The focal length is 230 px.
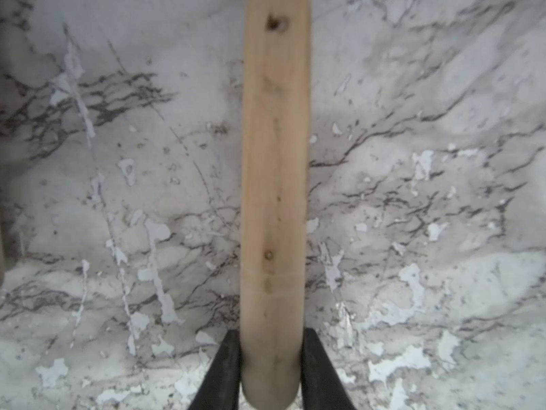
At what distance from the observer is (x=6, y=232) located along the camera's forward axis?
0.300ft

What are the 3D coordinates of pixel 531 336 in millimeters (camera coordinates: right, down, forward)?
(111, 53, 102)

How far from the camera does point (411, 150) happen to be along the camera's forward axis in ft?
0.30

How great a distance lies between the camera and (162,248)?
0.307 feet

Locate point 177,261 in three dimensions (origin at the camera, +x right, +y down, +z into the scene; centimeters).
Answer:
(-4.0, 2.2, 9.4)

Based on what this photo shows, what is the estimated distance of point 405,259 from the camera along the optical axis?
0.10 meters

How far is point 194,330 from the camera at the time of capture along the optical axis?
3.87 inches

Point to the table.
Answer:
(430,212)

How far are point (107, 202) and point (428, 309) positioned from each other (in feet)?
0.46

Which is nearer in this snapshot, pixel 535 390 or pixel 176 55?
pixel 176 55

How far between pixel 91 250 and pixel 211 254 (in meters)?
0.05

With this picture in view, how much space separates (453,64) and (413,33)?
18 mm

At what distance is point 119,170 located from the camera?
0.09 metres

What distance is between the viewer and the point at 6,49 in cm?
8.3

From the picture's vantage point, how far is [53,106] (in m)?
0.09
